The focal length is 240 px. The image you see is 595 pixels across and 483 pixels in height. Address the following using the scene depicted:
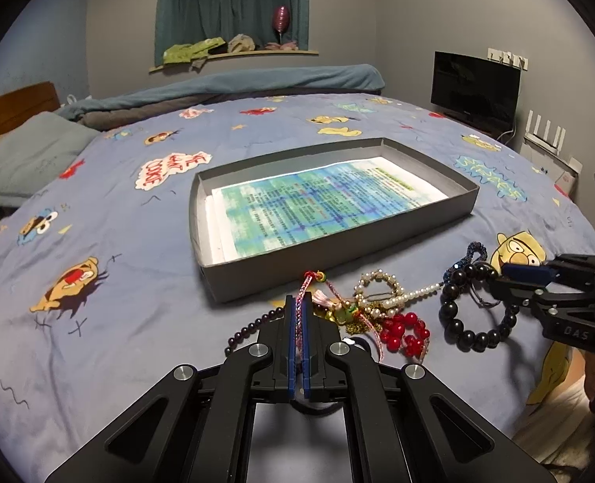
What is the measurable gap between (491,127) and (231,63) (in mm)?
2166

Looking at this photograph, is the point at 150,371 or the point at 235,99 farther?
the point at 235,99

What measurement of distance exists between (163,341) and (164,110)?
3.724ft

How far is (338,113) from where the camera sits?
0.674 m

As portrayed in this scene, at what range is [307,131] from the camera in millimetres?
507

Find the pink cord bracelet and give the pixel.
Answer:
(298, 317)

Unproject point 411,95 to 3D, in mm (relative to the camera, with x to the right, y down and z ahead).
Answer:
(1013, -1310, 1701)

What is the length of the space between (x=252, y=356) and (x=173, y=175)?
0.376 meters

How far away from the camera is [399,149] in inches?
13.00

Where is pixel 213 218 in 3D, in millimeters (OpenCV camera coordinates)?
(-91, -25, 254)

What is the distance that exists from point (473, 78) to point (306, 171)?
1609 millimetres

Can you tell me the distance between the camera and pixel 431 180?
11.33 inches

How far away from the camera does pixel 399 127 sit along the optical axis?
1.827ft

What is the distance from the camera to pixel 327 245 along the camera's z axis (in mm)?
168

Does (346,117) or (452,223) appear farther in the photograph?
(346,117)

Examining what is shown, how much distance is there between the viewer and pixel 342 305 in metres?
0.161

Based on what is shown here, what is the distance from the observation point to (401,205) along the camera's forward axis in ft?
0.846

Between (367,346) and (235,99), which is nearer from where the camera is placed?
(367,346)
